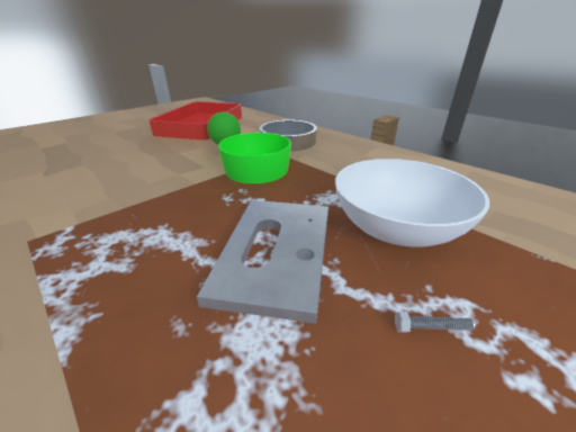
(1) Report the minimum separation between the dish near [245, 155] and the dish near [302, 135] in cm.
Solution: 3.5
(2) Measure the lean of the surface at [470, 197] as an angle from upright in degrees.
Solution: 18
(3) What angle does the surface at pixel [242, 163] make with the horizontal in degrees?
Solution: 86
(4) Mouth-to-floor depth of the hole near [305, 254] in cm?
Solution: 0.6
